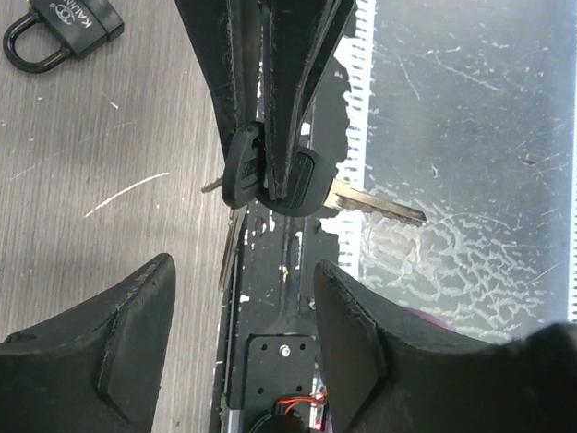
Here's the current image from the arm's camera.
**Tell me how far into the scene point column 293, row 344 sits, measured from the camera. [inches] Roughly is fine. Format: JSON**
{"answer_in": 15}

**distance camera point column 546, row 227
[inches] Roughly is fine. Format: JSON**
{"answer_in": 22}

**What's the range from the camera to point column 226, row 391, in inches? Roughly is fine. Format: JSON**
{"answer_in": 14}

